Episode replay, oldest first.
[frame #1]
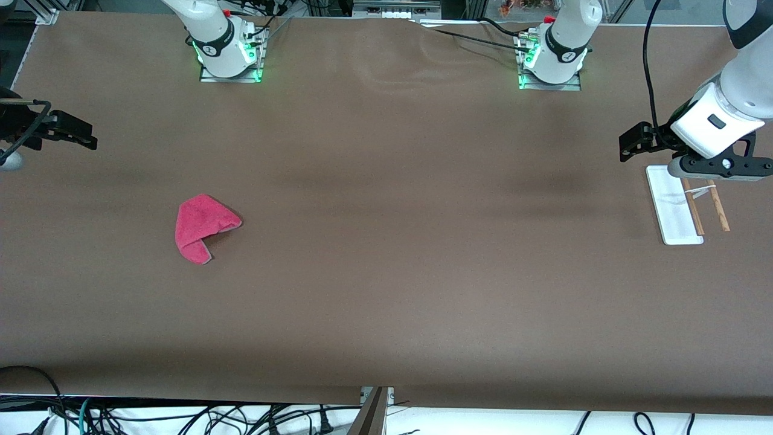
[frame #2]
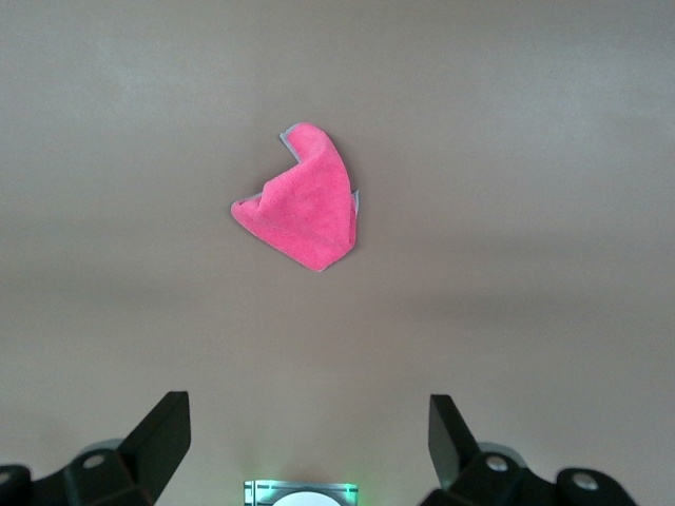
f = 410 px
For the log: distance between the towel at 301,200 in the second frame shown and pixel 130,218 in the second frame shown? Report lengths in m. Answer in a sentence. The direct distance between the towel at 301,200 in the second frame shown and pixel 130,218 in the second frame shown works out to 0.25 meters.
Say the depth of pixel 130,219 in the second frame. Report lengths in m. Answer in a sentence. From where the picture was taken, pixel 130,219 in the second frame is about 0.57 meters away.
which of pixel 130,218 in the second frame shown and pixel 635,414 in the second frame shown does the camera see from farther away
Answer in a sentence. Between pixel 635,414 in the second frame shown and pixel 130,218 in the second frame shown, the one that lies farther from the camera is pixel 635,414 in the second frame shown.
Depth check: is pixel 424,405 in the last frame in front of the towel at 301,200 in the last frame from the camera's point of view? nope
